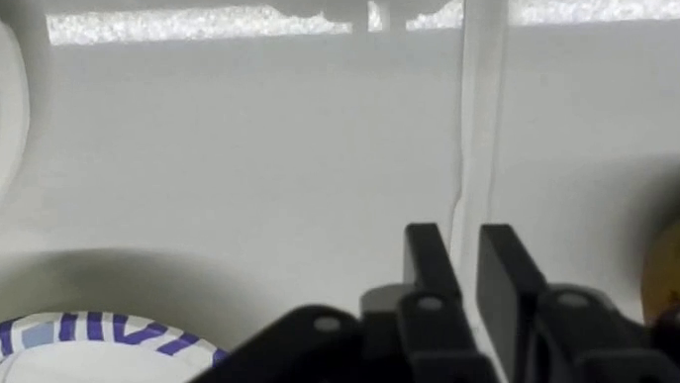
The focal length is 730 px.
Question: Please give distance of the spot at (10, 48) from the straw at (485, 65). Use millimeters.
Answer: 153

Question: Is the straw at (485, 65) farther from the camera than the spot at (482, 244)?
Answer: yes

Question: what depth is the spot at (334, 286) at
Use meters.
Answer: 0.291

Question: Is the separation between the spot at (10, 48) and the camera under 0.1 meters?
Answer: no

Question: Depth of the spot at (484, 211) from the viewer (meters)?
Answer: 0.276

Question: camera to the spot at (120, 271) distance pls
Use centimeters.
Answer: 28.3

